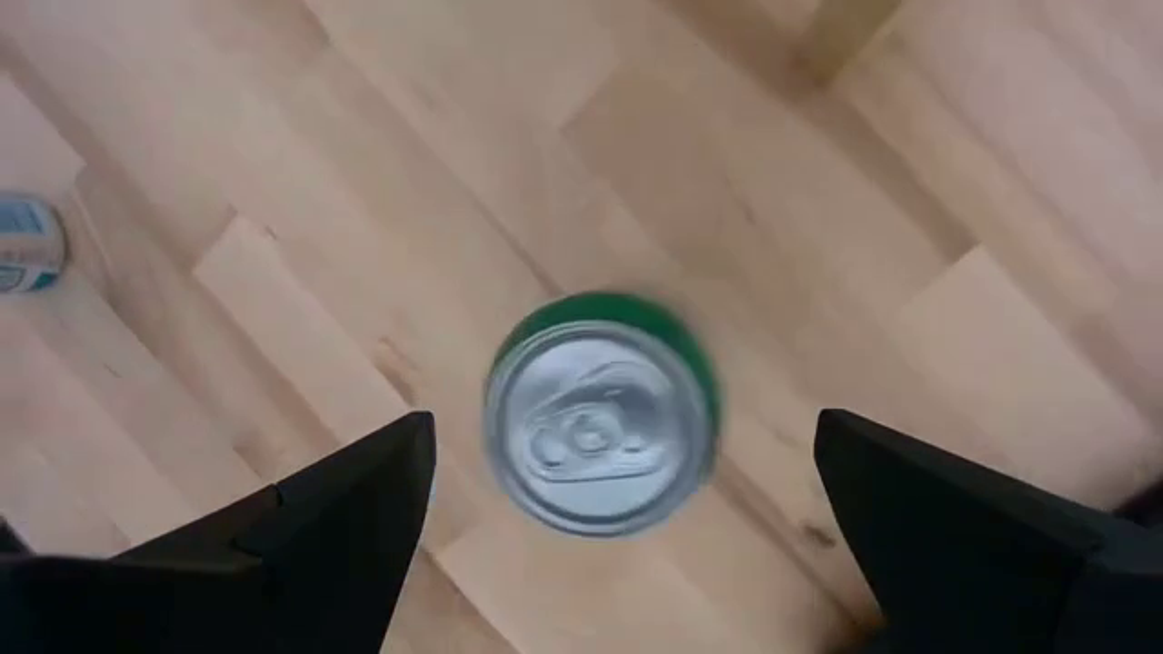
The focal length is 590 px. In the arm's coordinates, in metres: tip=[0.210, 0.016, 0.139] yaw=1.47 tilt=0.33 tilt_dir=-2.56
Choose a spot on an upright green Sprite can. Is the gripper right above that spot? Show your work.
Upright green Sprite can: pixel (600, 427)
Where the gripper would land: (660, 376)
Gap right in the image ≈ -0.016 m
Gap up in the image ≈ -0.016 m
Image right, in the arm's axes = (cos(yaw), sin(yaw)) = (cos(1.47), sin(1.47)) = (0.101, 0.995)
Image up, in the arm's axes = (-sin(yaw), cos(yaw)) = (-0.995, 0.101)
Move = gap right · image right + gap up · image up = -0.016 · (0.101, 0.995) + (-0.016) · (-0.995, 0.101) = (0.014, -0.018) m
Goal = tip + move = (0.210, 0.016) + (0.014, -0.018) = (0.224, -0.002) m
Distance to move = √(0.014² + (-0.018)²) = 0.023 m
Lined up (within 0.02 m)? 0.023 ≥ 0.02, so no
